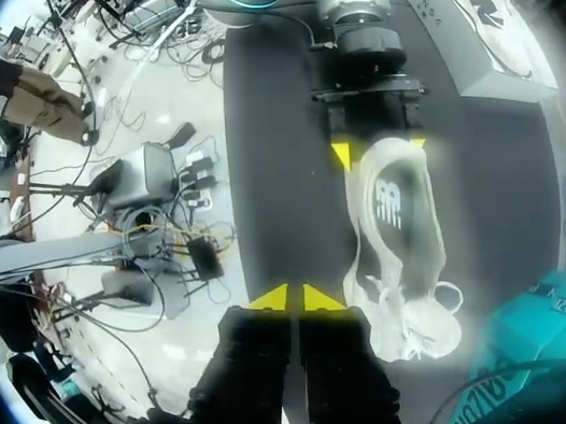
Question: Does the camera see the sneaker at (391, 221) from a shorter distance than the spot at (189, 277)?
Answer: yes

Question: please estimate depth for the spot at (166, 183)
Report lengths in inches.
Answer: Close to 36.9 inches.

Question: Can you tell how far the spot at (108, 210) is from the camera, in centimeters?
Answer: 86.4 centimeters, roughly.

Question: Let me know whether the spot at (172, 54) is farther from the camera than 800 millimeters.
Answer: yes

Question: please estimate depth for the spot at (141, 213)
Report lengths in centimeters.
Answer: It's 91.2 centimeters away.

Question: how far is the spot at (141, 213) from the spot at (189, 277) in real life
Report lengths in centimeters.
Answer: 37.7 centimeters

